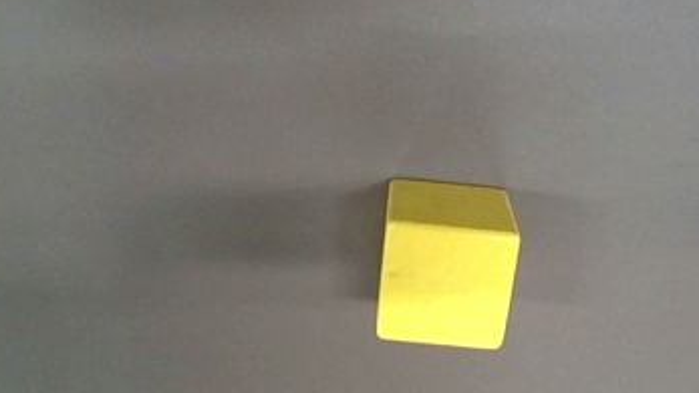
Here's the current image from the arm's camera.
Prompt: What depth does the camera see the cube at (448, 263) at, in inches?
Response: 11.0 inches

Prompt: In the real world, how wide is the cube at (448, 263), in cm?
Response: 4.8 centimeters

